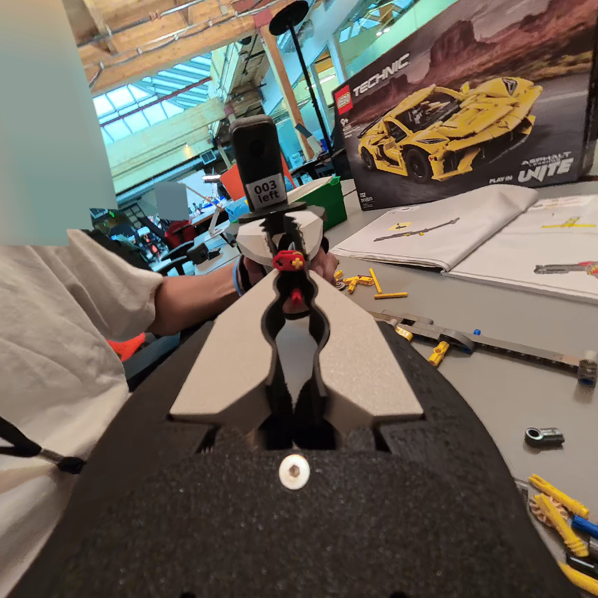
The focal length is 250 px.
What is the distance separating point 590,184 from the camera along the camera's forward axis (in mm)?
325

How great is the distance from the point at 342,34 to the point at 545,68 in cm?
653.2

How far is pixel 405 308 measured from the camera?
27.9cm

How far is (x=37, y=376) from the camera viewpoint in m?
0.22

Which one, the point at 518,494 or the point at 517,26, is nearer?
the point at 518,494

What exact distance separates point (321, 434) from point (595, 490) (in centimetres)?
14.6

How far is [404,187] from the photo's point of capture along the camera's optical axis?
20.70 inches

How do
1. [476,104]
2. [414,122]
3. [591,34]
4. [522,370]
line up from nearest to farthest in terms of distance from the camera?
[522,370]
[591,34]
[476,104]
[414,122]

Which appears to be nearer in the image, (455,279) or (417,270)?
(455,279)

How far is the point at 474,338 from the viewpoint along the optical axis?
20.4 cm

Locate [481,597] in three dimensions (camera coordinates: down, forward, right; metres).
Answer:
(0.043, 0.036, 0.026)

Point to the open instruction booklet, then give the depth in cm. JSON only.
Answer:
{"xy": [453, 239], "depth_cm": 33.1}

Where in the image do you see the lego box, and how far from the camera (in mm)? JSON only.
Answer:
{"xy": [469, 122], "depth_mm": 389}

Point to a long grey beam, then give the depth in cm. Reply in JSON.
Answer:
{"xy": [487, 345], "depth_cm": 19.6}

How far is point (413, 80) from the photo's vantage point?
412mm

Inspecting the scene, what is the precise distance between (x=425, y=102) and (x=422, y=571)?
0.56 m

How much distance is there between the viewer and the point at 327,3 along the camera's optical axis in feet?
14.47

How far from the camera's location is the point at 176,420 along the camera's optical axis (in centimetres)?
6.4

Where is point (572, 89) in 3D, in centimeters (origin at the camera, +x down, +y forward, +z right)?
(-25.3, 30.2, 33.0)

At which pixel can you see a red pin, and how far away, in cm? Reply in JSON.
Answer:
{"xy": [294, 296], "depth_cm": 13.1}

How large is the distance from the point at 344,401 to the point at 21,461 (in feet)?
0.83
